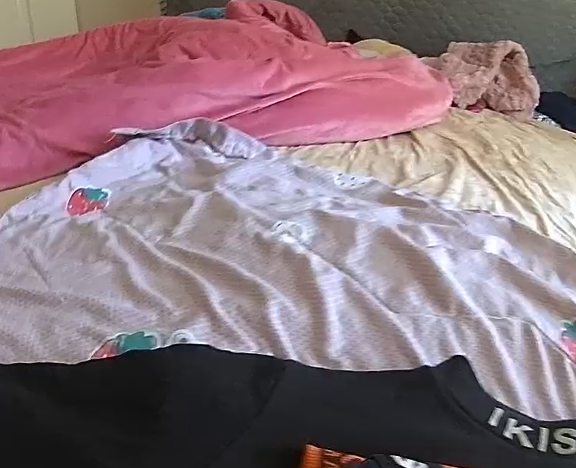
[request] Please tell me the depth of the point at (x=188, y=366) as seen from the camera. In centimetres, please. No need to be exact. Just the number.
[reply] 27
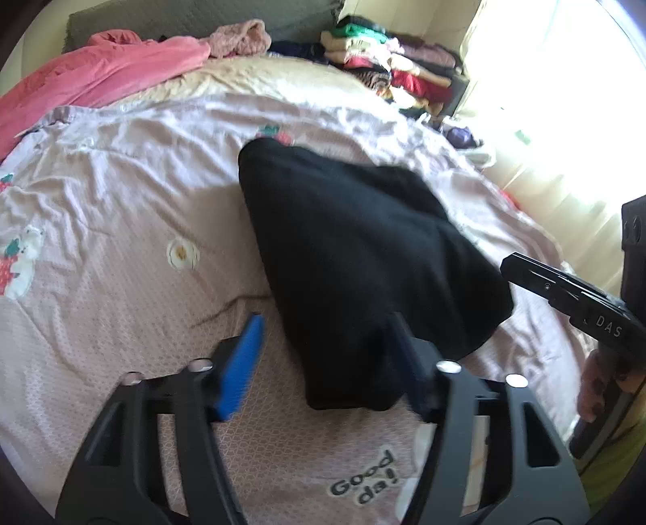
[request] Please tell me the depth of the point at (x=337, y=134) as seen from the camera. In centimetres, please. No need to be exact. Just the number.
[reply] 35
